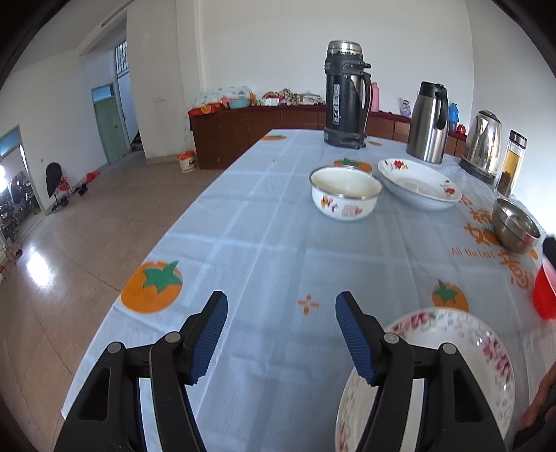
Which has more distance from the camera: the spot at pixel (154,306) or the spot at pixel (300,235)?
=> Of the spot at pixel (300,235) and the spot at pixel (154,306), the camera is farther from the spot at pixel (300,235).
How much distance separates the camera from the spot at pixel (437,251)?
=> The spot at pixel (437,251) has a depth from the camera of 228 mm.
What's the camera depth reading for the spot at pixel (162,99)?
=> From the lens, the spot at pixel (162,99) is about 2422 mm away.
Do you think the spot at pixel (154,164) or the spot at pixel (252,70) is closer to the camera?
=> Weighing the spot at pixel (154,164) against the spot at pixel (252,70) for camera distance, the nearer is the spot at pixel (252,70).
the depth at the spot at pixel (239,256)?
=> In camera coordinates, the spot at pixel (239,256) has a depth of 241 mm.
